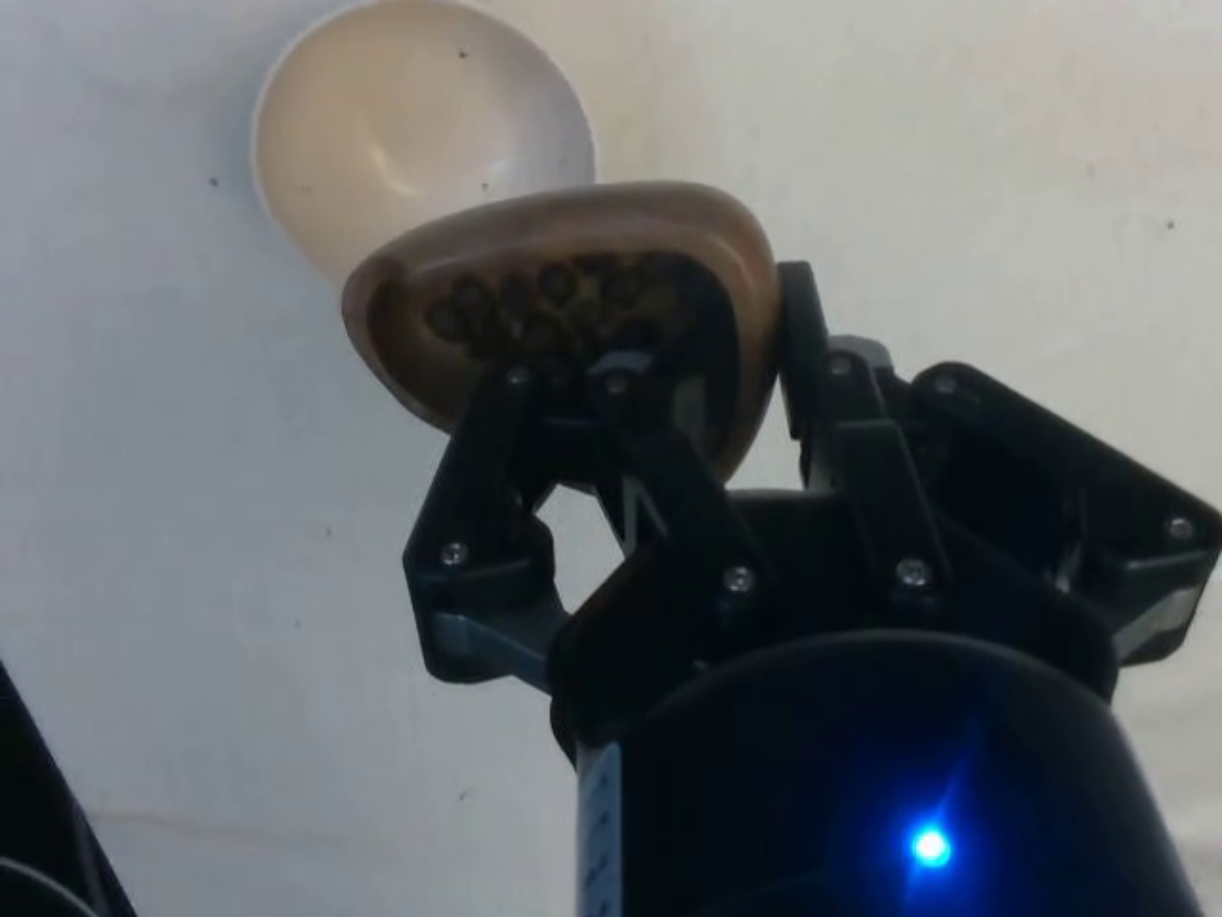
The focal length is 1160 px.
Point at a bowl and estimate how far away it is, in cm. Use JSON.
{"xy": [409, 113], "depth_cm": 43.9}
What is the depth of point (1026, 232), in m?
0.494
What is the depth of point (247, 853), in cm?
74.3
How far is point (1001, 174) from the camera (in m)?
0.477
